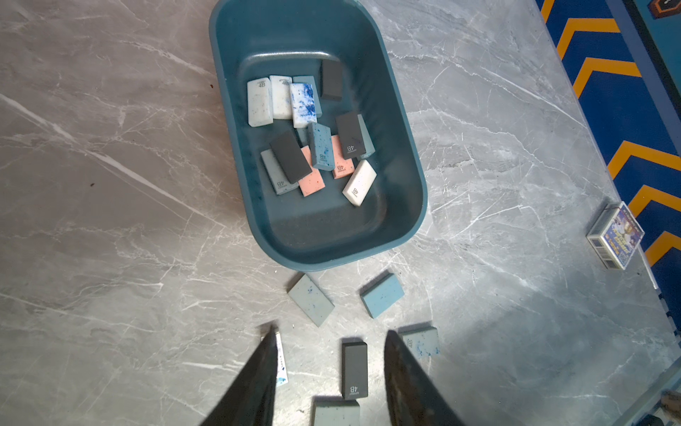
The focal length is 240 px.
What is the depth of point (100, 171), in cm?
21.5
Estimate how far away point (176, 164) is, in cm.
23.3
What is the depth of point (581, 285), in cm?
35.0
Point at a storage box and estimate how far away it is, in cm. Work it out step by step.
Location: (413, 191)
Opposite edges: (231, 144), (403, 104)
Size in the image = √((403 - 231)² + (144 - 104)²) = 177 px
Physical size ≈ 16.3 cm
Distance = focal length × physical size / size in the image = 240 × 16.3 / 177 = 22.1 cm
